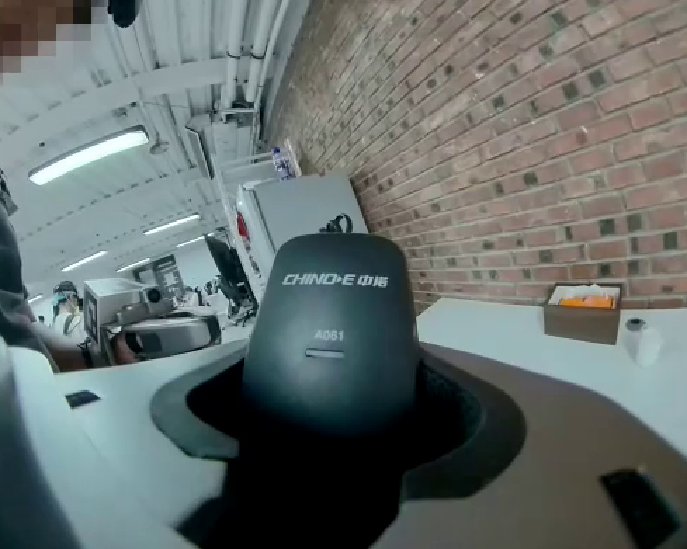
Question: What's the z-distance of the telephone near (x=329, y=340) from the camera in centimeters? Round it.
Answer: 8

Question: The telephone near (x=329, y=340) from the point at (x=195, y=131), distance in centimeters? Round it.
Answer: 243

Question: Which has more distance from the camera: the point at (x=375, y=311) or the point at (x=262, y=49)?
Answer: point at (x=262, y=49)

